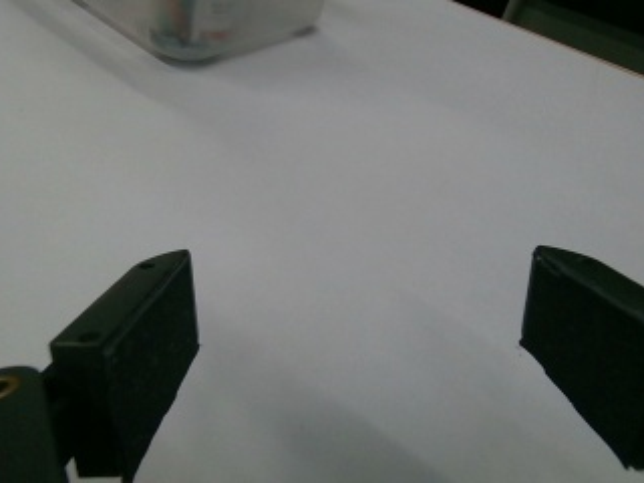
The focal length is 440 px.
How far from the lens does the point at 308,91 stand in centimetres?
25.4

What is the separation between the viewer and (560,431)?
138mm

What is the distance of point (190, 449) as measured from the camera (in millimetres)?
117

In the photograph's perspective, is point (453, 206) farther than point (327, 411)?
Yes

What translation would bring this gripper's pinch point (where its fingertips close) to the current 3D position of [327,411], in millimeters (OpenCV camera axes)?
(-8, 44, 18)

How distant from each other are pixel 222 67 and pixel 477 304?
195 millimetres

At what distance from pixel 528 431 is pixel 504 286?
0.058 m

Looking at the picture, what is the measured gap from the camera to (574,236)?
20.5 cm

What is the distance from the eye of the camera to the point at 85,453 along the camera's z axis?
65 millimetres

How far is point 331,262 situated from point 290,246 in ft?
0.056

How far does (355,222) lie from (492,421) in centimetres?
9.1

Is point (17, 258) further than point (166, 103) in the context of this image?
No

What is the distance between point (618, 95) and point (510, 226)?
0.677 ft

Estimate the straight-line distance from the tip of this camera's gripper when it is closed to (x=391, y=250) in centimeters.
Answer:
6.9

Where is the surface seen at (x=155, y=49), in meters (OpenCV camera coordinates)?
(-0.094, -0.109, 0.248)

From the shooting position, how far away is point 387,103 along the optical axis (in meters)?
0.259

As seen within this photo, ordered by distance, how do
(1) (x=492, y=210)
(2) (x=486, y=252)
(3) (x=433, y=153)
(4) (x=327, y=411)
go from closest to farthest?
(4) (x=327, y=411)
(2) (x=486, y=252)
(1) (x=492, y=210)
(3) (x=433, y=153)

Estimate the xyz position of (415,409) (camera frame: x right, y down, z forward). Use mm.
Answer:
(29, 52, 135)

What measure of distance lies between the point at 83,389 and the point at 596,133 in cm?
31.2

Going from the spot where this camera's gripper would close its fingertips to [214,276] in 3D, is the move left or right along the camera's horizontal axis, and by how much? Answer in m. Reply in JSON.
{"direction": "left", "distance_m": 0.048}

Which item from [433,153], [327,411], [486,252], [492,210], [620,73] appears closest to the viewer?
[327,411]

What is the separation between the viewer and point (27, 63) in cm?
22.9

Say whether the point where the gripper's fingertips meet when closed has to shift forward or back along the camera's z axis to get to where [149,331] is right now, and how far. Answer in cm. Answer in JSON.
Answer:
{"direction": "back", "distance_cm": 3.9}

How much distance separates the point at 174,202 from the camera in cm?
17.8

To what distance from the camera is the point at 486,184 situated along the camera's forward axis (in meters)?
0.221

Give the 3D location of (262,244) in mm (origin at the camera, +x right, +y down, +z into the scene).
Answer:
(-23, 1, 170)

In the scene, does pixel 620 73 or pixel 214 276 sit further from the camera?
pixel 620 73
